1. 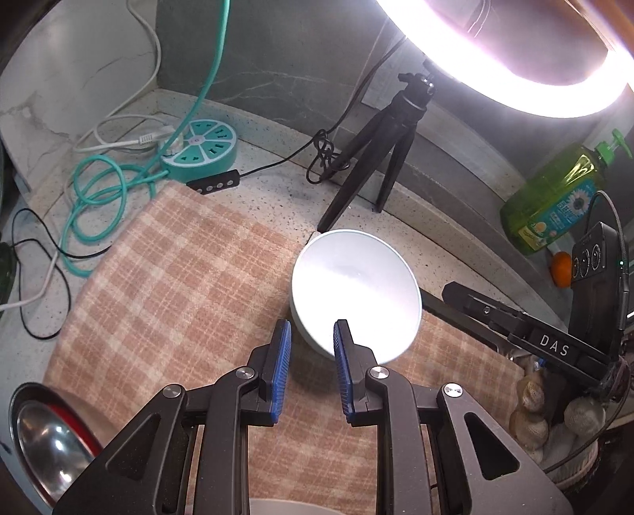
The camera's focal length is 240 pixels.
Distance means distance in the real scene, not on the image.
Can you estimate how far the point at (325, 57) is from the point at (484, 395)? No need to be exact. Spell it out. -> eighteen inches
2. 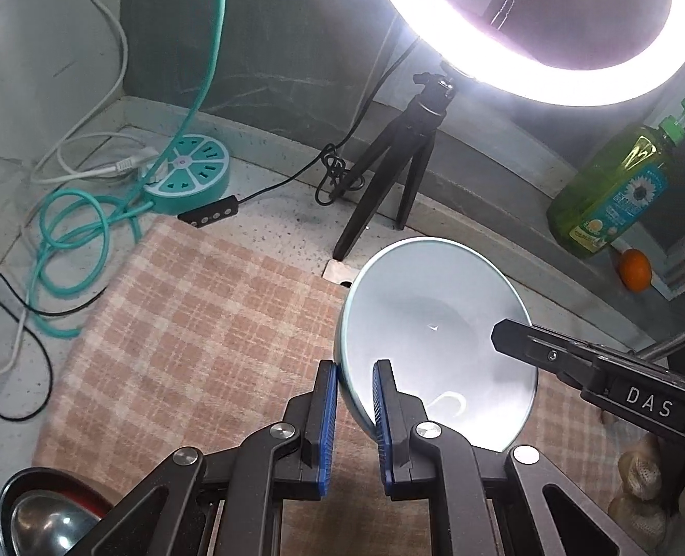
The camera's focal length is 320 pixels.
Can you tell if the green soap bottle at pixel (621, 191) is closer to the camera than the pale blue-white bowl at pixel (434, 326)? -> nope
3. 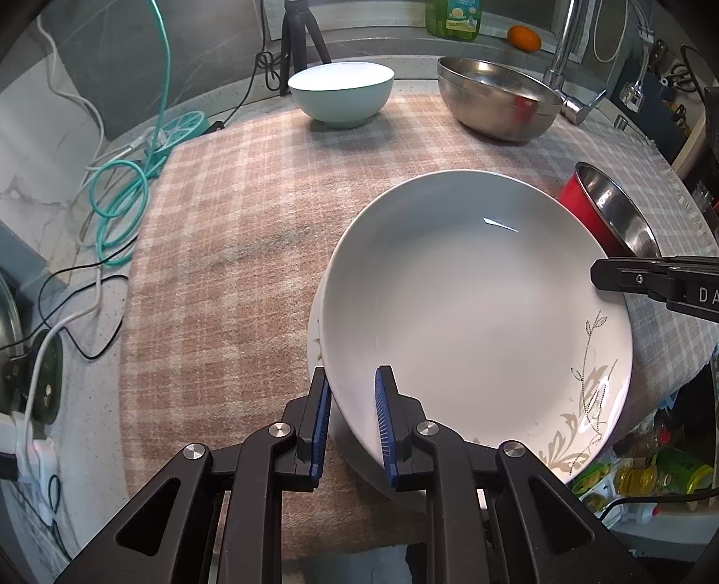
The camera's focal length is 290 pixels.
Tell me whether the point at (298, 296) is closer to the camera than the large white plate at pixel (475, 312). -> nope
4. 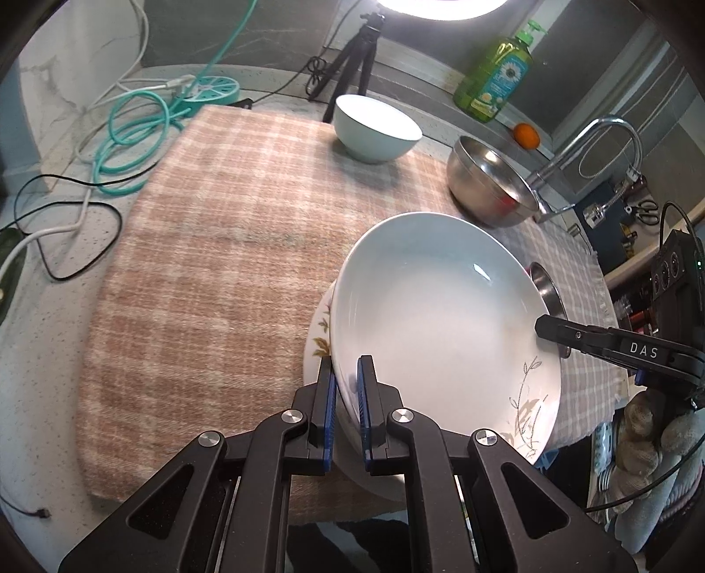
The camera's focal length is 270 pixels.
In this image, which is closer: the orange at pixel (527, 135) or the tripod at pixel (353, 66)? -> the tripod
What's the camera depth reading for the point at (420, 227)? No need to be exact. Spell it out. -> six inches
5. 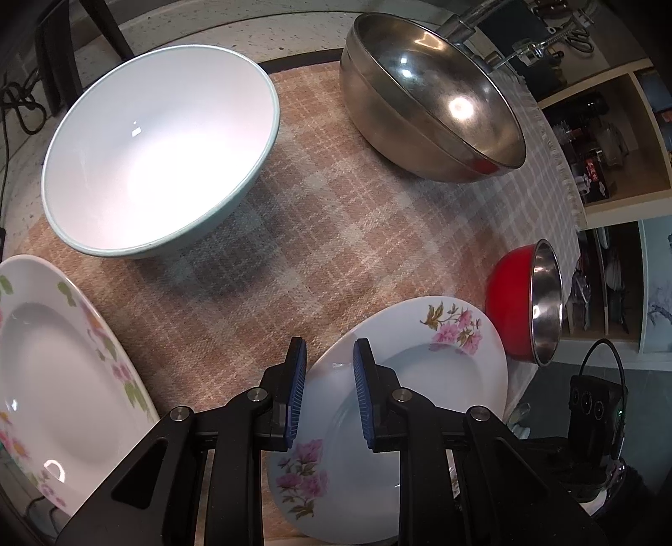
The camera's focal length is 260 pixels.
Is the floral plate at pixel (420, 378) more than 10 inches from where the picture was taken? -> nope
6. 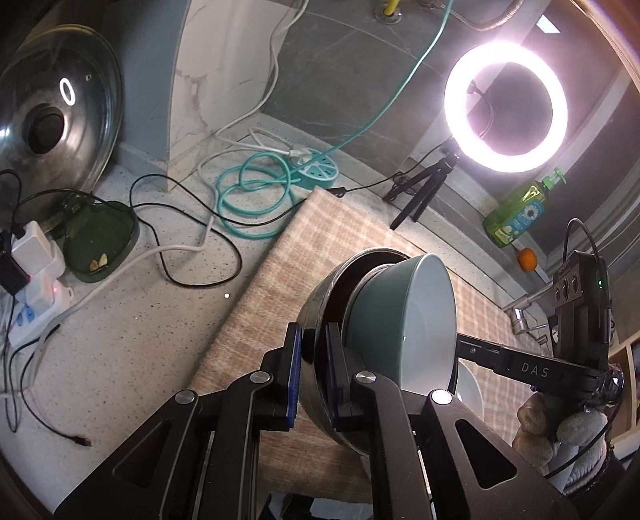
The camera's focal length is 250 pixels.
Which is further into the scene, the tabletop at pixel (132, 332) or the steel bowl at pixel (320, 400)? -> the tabletop
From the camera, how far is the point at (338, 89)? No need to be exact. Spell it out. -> sixteen inches
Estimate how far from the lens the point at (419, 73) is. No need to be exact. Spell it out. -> thirteen inches
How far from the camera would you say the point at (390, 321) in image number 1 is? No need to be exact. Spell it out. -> seven inches
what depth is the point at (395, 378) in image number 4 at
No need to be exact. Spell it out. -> five inches
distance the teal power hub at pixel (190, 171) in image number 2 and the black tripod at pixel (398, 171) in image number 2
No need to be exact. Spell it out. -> nine inches
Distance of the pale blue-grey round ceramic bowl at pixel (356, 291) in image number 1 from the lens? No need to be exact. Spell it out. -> seven inches
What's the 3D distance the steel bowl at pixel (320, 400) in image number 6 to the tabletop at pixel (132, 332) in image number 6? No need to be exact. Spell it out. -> ten inches
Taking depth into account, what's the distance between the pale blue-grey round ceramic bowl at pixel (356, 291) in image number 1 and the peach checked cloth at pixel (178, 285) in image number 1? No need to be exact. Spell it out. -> six inches
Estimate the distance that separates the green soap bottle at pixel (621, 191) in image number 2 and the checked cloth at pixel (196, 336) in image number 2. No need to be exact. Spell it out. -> eighteen inches
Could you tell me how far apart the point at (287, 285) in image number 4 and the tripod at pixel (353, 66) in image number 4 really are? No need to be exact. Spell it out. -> thirteen inches
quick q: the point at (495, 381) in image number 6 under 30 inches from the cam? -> yep
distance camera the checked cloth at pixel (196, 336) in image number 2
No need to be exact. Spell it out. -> nine inches
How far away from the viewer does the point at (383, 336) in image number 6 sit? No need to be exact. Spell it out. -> four inches
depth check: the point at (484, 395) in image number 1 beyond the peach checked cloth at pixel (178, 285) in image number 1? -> yep
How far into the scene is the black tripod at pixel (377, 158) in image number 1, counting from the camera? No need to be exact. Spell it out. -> nine inches
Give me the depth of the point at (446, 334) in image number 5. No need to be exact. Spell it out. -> five inches
